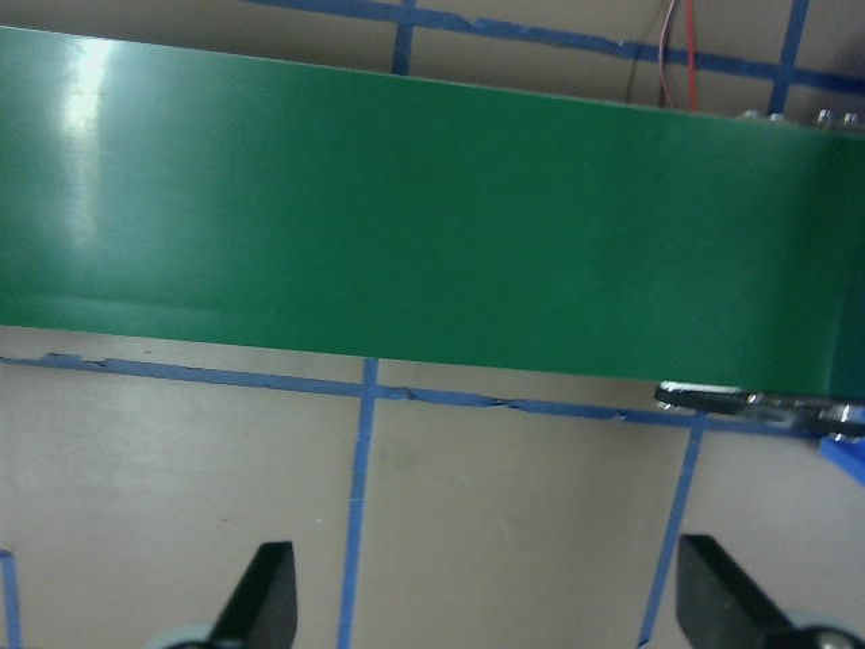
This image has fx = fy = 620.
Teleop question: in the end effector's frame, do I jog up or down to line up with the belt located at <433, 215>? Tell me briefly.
It's up.
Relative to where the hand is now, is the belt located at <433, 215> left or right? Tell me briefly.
For the belt located at <433, 215>, it's left.
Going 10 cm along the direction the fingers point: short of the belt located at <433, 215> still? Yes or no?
Yes
